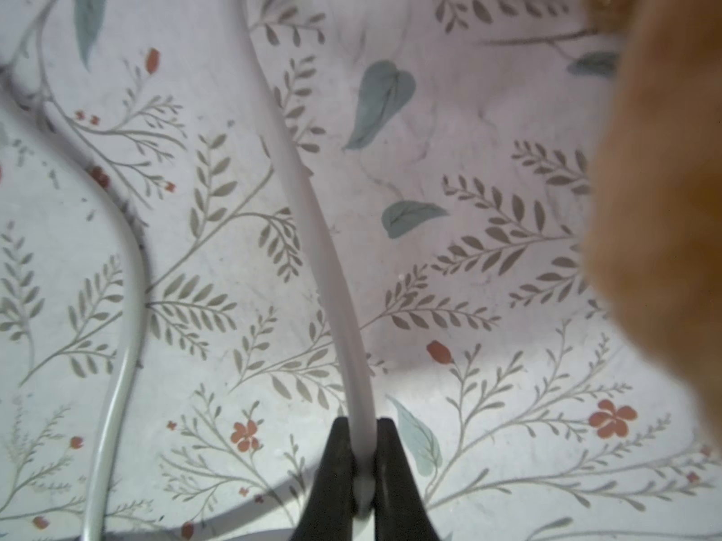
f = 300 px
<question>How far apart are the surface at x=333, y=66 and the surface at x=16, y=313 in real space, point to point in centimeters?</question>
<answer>17.0 centimetres</answer>
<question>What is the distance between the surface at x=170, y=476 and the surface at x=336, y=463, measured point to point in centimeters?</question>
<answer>10.5 centimetres</answer>
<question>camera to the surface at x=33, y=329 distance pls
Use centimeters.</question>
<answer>13.6 centimetres</answer>
